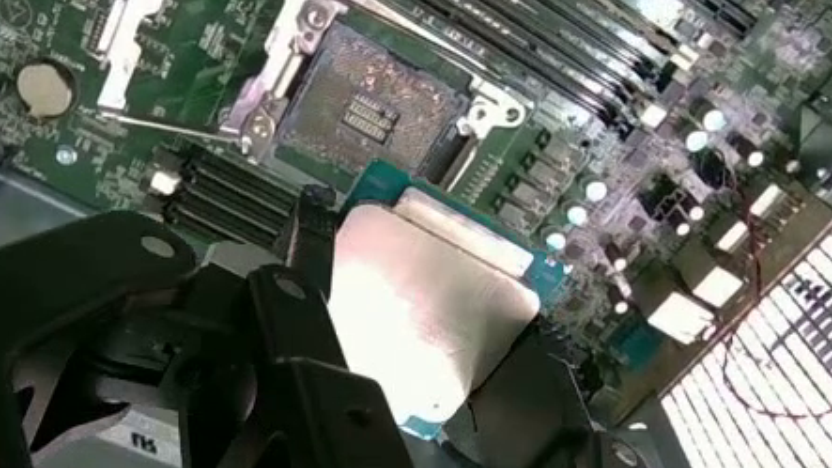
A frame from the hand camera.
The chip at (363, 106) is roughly 5.6 cm across.
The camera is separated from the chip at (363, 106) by 28.3 cm.
